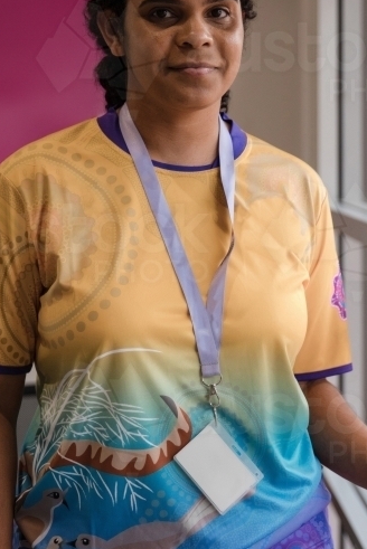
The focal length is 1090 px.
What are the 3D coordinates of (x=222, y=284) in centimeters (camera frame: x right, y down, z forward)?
(5, 1, 133)

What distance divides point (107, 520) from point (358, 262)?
4.82 ft

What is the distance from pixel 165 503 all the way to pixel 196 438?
8cm

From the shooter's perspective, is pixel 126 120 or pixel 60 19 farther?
pixel 60 19

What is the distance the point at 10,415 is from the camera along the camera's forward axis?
1353 millimetres

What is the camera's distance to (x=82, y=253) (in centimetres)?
130

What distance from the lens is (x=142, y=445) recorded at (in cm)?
126

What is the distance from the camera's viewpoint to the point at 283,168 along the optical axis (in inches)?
57.5

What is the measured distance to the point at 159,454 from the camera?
49.9 inches

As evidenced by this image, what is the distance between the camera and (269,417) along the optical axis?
1338 millimetres

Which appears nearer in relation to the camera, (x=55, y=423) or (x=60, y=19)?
(x=55, y=423)

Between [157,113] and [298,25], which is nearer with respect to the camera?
[157,113]

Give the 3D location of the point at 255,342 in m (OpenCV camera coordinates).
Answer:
(0.09, 0.08, 1.33)

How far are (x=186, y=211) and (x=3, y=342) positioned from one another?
0.28m

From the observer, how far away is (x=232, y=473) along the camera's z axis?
1.27m

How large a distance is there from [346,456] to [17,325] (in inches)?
18.1

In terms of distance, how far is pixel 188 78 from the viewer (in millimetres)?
1338

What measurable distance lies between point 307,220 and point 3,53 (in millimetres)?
2127

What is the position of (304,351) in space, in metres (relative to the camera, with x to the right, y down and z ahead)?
(0.16, 0.10, 1.46)

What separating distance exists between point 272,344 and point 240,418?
102 millimetres

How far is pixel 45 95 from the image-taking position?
338 cm
